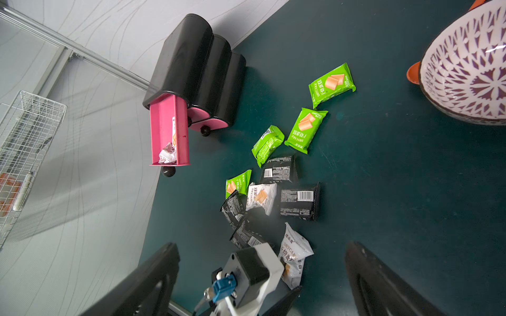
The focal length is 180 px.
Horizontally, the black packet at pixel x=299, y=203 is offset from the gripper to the right.
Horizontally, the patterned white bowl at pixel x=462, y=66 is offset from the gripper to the right.
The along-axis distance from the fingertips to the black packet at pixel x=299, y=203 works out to sixteen centimetres.
